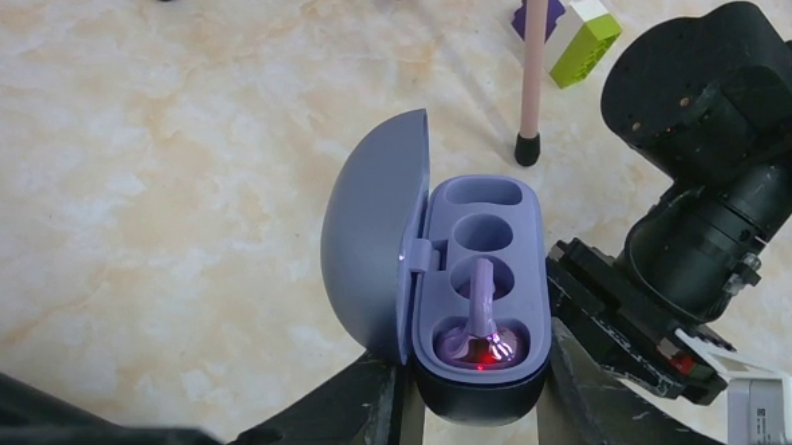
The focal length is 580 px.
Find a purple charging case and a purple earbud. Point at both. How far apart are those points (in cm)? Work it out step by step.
Purple charging case: at (408, 239), depth ≈ 10.5 cm
Purple earbud: at (479, 346), depth ≈ 10.5 cm
Gap in the image plane ≈ 2.3 cm
Depth gap = 10.5 - 10.5 = 0.0 cm
Distance = sqrt(gap in the image plane^2 + depth gap^2) = sqrt(2.3^2 + 0.0^2) = 2.3 cm
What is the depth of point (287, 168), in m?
0.393
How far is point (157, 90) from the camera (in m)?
0.382
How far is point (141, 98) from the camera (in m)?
0.376
